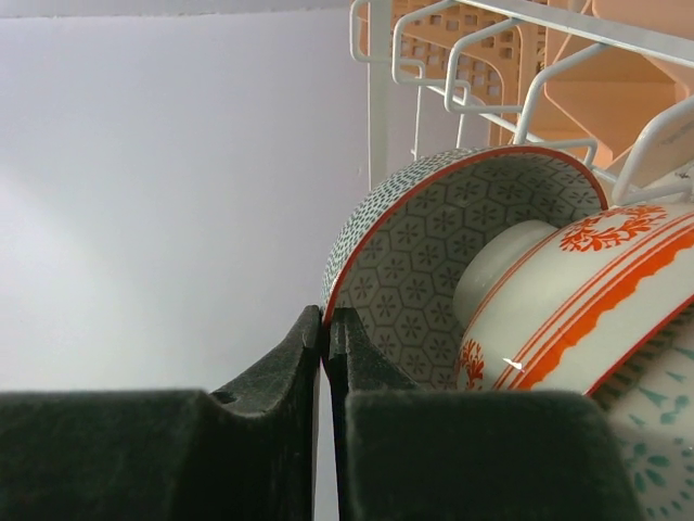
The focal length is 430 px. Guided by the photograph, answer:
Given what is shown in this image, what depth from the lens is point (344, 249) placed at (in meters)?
0.14

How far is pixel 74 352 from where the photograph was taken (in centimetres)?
59.4

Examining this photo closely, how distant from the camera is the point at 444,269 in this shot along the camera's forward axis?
18.3cm

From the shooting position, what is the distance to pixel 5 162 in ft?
2.15

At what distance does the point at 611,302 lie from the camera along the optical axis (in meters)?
0.10

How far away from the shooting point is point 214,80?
2.046 feet

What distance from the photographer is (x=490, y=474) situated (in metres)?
0.03

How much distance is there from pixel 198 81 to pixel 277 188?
0.21 meters

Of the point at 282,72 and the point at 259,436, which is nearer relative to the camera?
the point at 259,436

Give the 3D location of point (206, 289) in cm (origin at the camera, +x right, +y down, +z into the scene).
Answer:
(-19.4, 3.7, 58.1)

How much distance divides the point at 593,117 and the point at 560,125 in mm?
71

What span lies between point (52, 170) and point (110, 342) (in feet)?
0.92

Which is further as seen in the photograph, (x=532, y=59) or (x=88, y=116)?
(x=88, y=116)

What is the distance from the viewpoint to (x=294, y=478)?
7.6cm

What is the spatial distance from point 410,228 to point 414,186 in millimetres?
41

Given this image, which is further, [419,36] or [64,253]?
[64,253]

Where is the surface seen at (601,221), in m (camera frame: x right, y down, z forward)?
(0.070, -0.011, 0.117)
